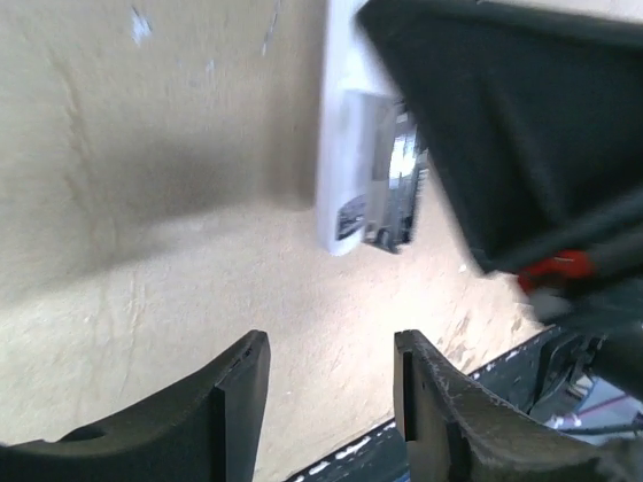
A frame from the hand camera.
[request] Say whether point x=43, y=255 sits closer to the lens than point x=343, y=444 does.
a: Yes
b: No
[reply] a
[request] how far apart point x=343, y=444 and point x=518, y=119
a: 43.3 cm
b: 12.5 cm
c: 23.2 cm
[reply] c
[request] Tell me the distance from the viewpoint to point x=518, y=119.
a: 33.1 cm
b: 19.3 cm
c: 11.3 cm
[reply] c
